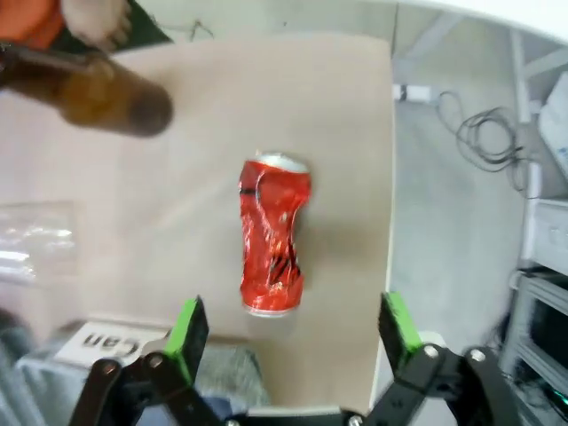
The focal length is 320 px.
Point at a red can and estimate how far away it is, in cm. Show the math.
Position in the image: (275, 182)
Endpoints: (275, 153), (275, 315)
Size in the image = 315 - 153 = 162 px
Actual size ~ 13.0 cm
Depth = focal length * actual size / size in the image = 320 * 13.0 / 162 = 25.7 cm
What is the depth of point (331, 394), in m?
0.315
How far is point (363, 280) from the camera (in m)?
0.296
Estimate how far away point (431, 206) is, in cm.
114.0
